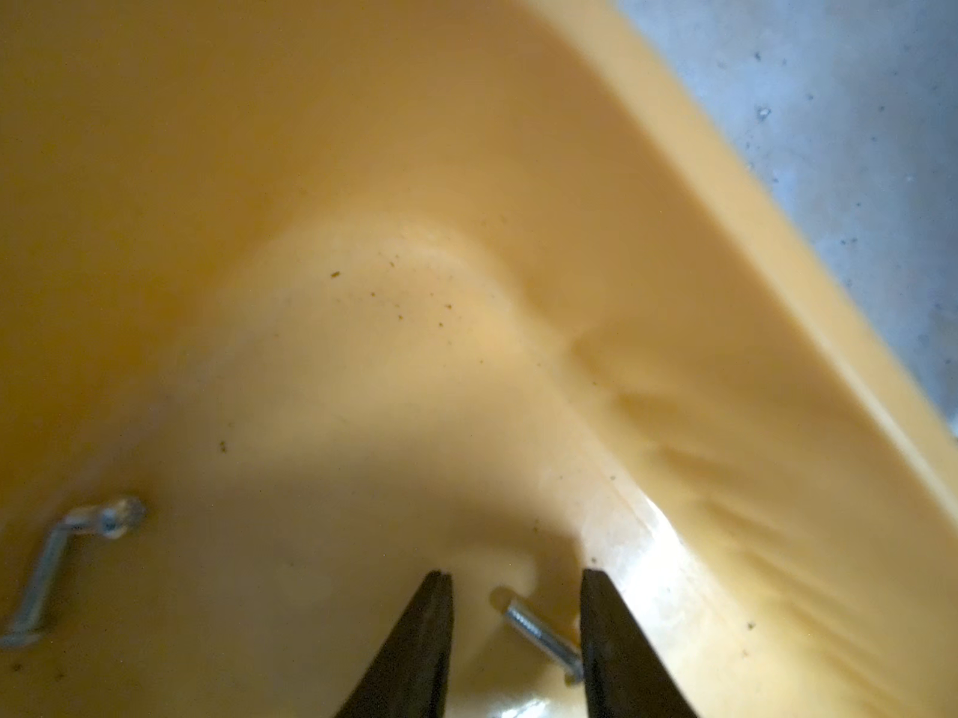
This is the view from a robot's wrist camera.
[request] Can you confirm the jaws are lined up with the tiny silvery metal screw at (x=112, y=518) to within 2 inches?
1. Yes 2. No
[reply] 2.
